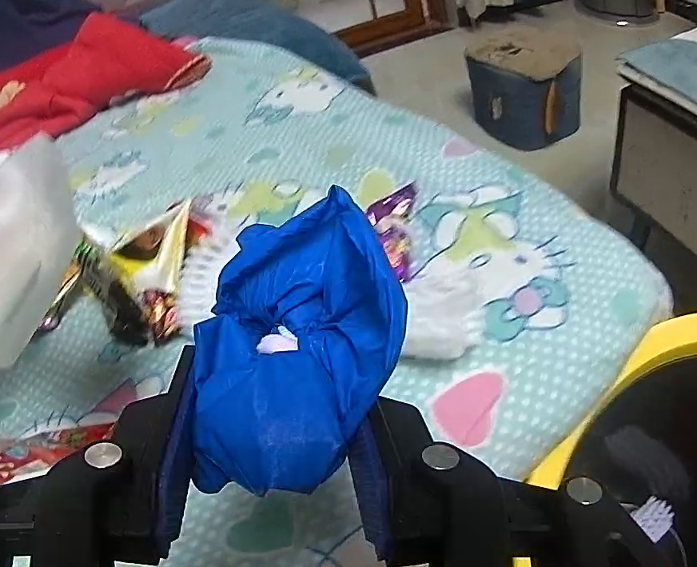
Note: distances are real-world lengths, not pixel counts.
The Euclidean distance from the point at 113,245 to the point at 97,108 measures 36.2 cm.
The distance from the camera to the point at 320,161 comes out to 35.6 cm.
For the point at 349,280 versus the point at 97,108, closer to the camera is the point at 349,280.
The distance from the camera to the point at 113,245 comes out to 28.7 cm.
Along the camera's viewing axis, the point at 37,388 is 25.0 cm out.
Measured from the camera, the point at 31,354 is 27.1 cm away.
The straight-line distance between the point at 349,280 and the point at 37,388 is 24.2 cm.
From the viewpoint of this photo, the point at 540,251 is 25.5 cm away.
